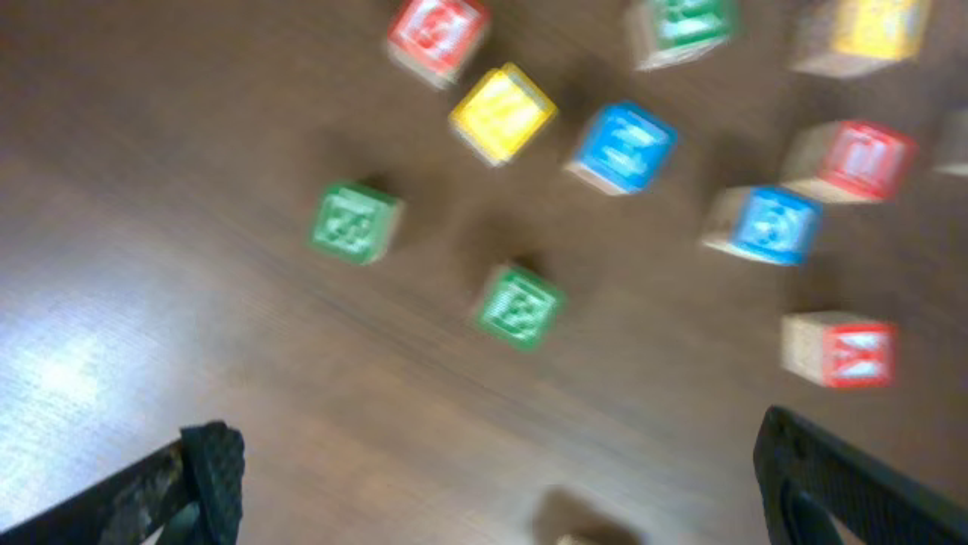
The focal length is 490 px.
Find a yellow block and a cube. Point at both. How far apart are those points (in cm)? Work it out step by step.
Yellow block: pixel (499, 115), depth ≈ 21.9 cm
Cube: pixel (761, 227), depth ≈ 22.7 cm
Offset across the image ≈ 13.1 cm
Depth offset = 22.7 - 21.9 = 0.8 cm
Distance = √(offset across the image² + depth offset²) = √(13.1² + 0.8²) = 13.1 cm
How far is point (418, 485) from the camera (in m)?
0.27
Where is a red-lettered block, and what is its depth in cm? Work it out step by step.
Position in the image: (849, 159)
Opposite edges: (835, 201), (862, 122)
Size in the image = √((862 - 835)² + (201 - 122)²) = 83 px
Real size ≈ 3.7 cm
Distance = focal length × real size / size in the image = 490 × 3.7 / 83 = 21.8 cm
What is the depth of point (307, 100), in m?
0.24
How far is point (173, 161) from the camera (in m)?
0.25
